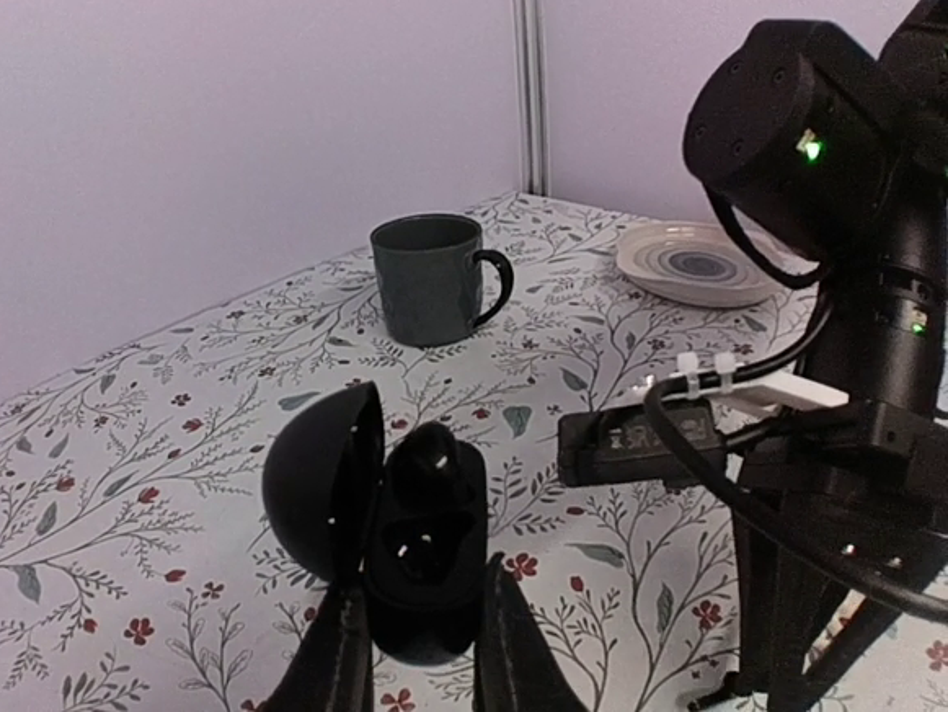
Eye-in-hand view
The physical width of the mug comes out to 10.8 centimetres.
